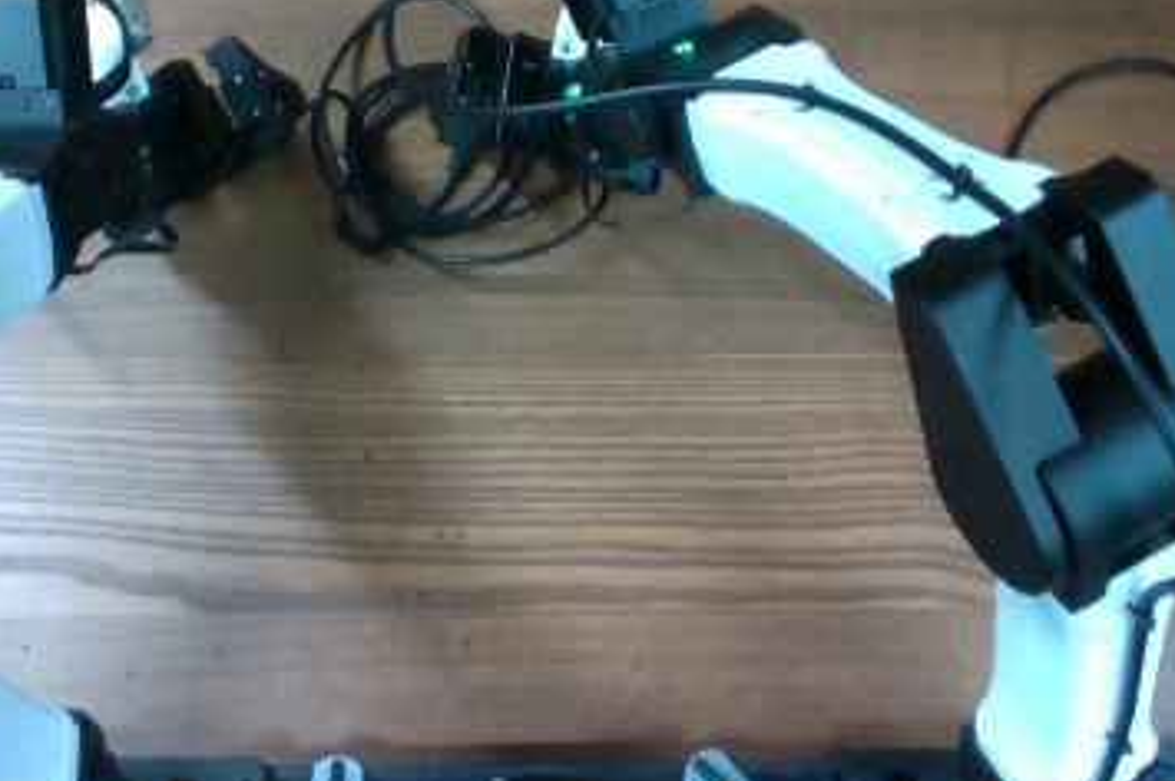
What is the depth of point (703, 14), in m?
0.732
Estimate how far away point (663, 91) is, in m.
0.672
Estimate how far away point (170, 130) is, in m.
0.813
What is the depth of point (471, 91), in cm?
84.1
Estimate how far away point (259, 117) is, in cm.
81.8
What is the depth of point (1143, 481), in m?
0.497
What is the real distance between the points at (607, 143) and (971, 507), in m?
0.326
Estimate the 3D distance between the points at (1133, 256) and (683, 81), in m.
0.221
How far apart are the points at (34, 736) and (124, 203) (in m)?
0.271
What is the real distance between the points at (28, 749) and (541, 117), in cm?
41.4
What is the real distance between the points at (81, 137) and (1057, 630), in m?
0.497
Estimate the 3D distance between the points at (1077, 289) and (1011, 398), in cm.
7.1
